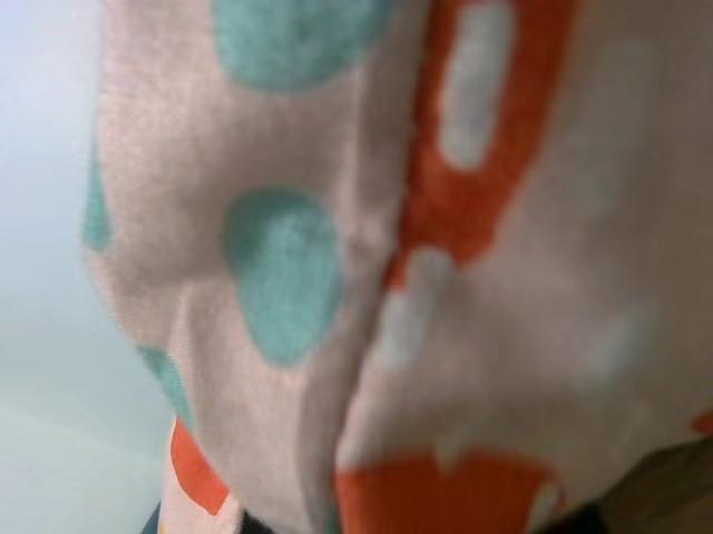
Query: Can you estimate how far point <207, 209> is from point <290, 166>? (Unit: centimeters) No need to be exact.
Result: 1 cm
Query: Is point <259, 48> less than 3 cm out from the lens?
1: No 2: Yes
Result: 1
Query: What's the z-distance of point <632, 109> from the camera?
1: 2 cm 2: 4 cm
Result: 2
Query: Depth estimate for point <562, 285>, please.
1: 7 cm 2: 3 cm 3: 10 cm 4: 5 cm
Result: 4
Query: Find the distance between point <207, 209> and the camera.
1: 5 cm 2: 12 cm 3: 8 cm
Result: 1
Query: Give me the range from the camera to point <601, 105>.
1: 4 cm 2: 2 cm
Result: 1
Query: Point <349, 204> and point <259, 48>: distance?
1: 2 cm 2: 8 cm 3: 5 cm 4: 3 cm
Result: 1
